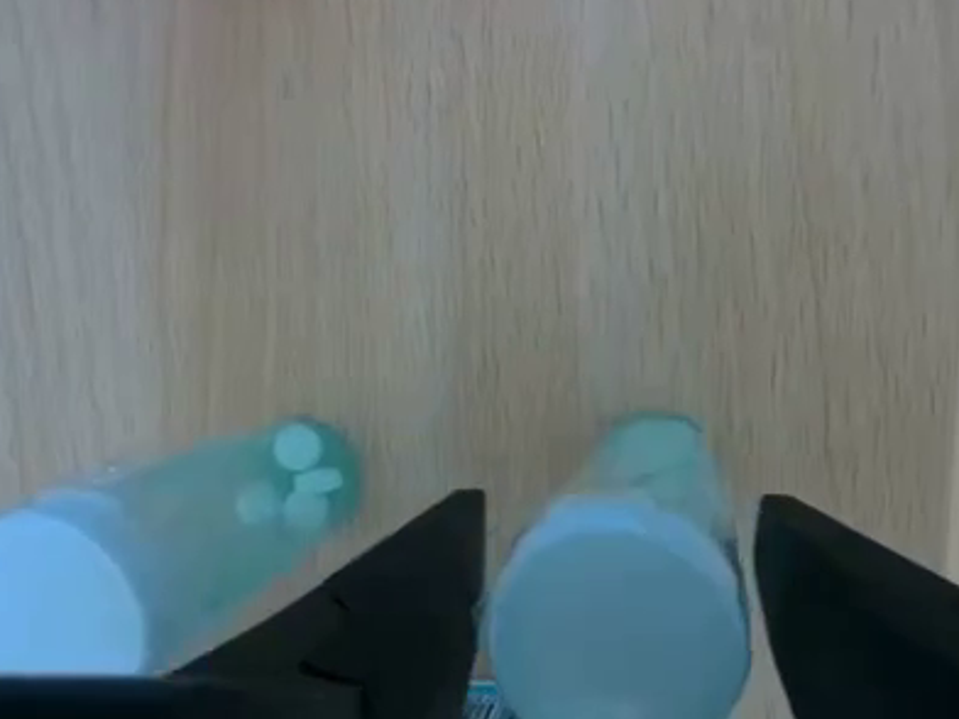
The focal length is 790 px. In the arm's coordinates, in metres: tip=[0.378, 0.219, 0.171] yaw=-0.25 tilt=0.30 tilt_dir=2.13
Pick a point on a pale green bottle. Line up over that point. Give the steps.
Pale green bottle: at (617, 607)
Where the gripper would land: (626, 531)
Offset right in the image ≈ 0.004 m
Offset up in the image ≈ 0.003 m
Image right, in the arm's axes = (cos(yaw), sin(yaw)) = (cos(-0.25), sin(-0.25)) = (0.969, -0.247)
Image up, in the arm's axes = (-sin(yaw), cos(yaw)) = (0.247, 0.969)
Move = offset right × image right + offset up × image up = 0.004 × (0.969, -0.247) + 0.003 × (0.247, 0.969) = (0.005, 0.002) m
New position = tip + move = (0.378, 0.219) + (0.005, 0.002) = (0.383, 0.221) m
Distance to move = √(0.005² + 0.002²) = 0.005 m
Already lined up (within 0.02 m)? 0.005 < 0.02, so yes
